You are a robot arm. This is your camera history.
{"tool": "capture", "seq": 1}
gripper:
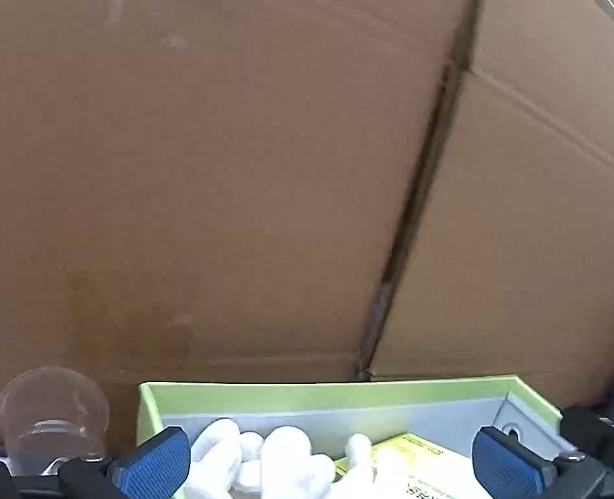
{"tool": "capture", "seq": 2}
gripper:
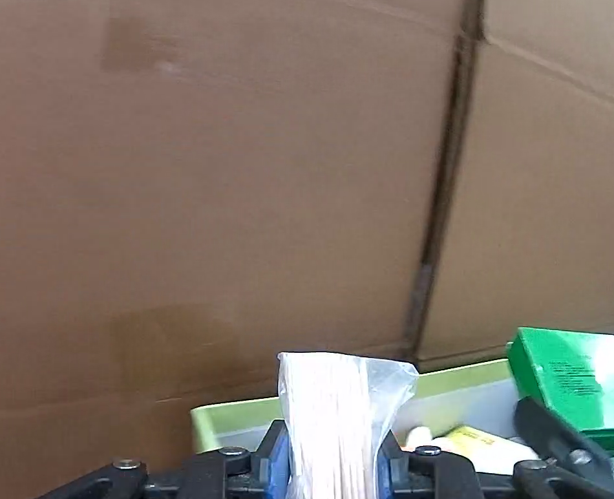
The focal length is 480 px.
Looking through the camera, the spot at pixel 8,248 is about 8.5 inches away.
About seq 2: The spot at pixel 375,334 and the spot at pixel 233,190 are 6.1 inches apart.
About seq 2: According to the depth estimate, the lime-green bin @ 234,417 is 10.4 inches from the camera.
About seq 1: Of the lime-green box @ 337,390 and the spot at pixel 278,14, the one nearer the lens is the spot at pixel 278,14.
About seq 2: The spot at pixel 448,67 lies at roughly 11.6 inches from the camera.
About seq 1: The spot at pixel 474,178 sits 13.0 inches from the camera.
